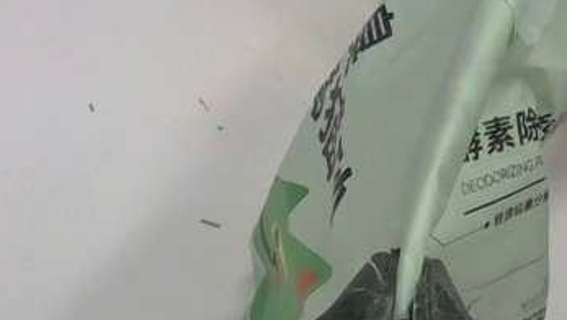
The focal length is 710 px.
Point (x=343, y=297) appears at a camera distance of 11 cm.
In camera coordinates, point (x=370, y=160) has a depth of 17 cm.
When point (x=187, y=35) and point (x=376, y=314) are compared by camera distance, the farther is point (x=187, y=35).
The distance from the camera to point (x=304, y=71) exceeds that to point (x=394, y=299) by 36 cm.
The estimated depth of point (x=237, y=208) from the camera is 41 cm.
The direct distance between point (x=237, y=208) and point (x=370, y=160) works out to 25 cm.
